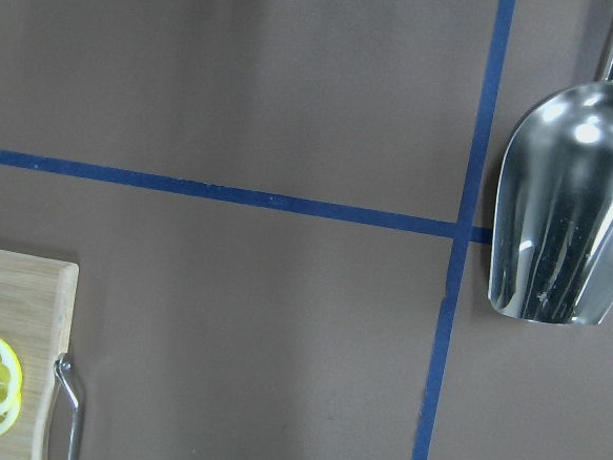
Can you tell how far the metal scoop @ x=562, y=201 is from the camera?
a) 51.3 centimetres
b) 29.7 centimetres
b
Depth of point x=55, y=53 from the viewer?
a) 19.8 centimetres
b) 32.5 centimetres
b
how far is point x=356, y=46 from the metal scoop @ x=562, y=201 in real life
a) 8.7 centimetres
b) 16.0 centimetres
b
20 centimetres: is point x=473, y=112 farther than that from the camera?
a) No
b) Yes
b
